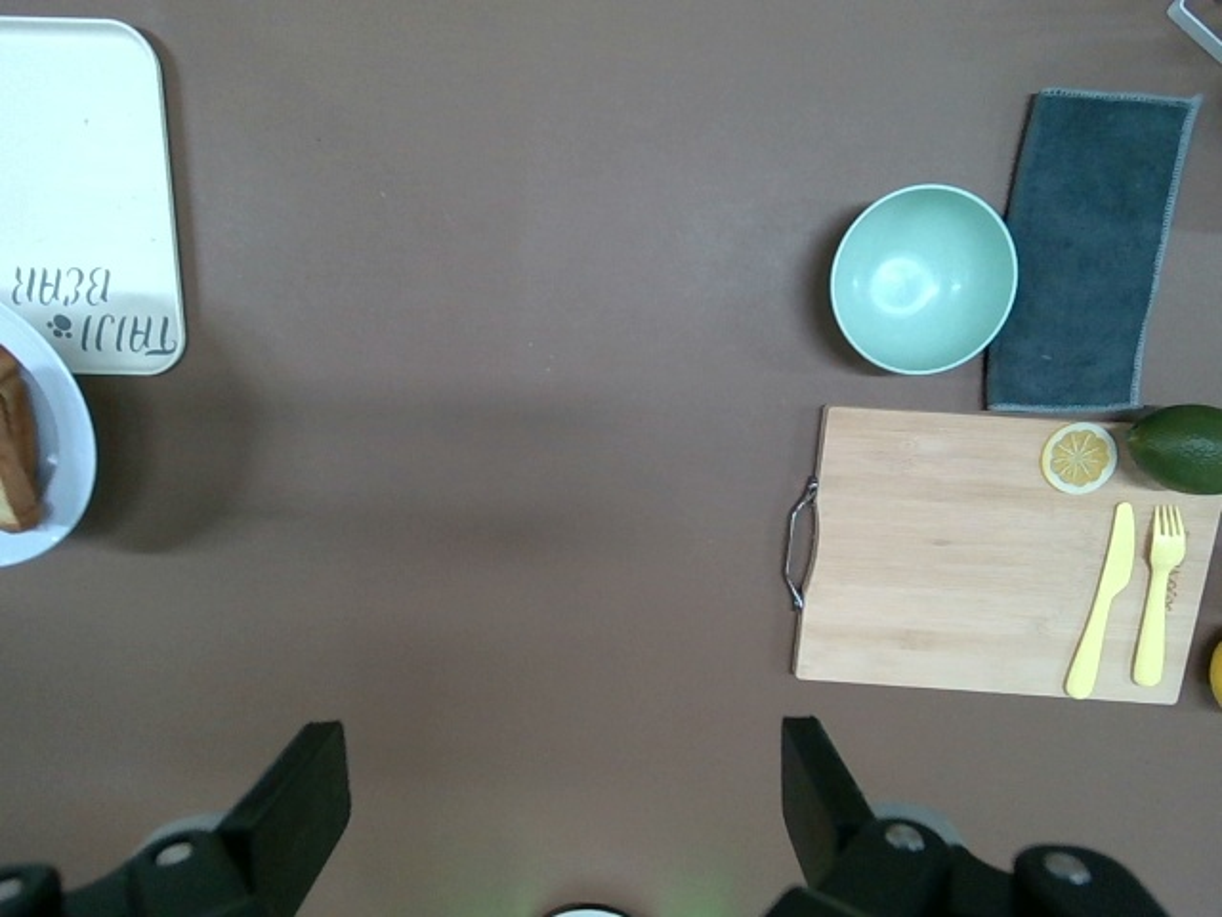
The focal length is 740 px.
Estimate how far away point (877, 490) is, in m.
0.598
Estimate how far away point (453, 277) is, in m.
0.583
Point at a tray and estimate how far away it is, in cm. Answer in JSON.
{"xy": [86, 199], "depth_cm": 57.8}
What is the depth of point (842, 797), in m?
0.116
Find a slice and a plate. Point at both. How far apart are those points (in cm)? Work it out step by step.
Slice: at (1079, 453), depth ≈ 58.5 cm
Plate: at (62, 411), depth ≈ 54.2 cm
Difference in the image plane ≈ 78.1 cm
Depth difference = 58.5 - 54.2 = 4.3 cm
Straight-line distance = sqrt(difference in the image plane^2 + depth difference^2) = sqrt(78.1^2 + 4.3^2) = 78.2 cm
